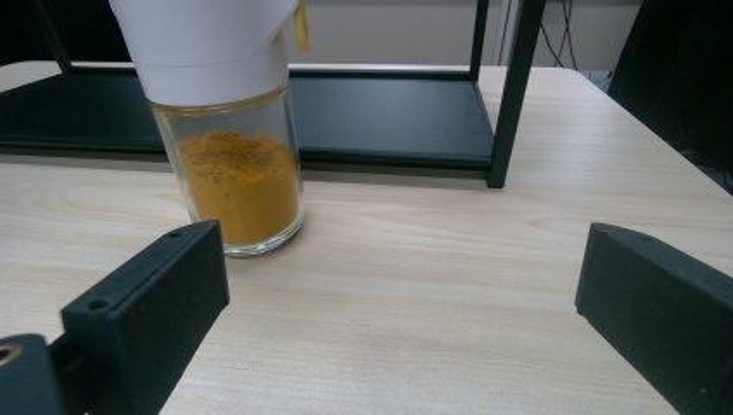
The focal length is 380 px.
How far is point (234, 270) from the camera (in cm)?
17.9
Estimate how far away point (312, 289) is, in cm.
16.9
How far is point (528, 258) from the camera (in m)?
0.18
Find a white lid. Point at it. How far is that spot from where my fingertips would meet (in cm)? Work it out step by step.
Where the fingertips would meet: pixel (396, 230), depth ≈ 11.2 cm
White lid: pixel (204, 44), depth ≈ 12.7 cm
Forward = object depth − fingertip depth = 12.7 − 11.2 = 1.5 cm
Right of the fingertips ≈ -6.4 cm
Down from the fingertips ≈ -6.2 cm
Straight-line distance = √(forward² + right² + down²) = √(1.5² + (-6.4)² + (-6.2)²) = 9.0 cm
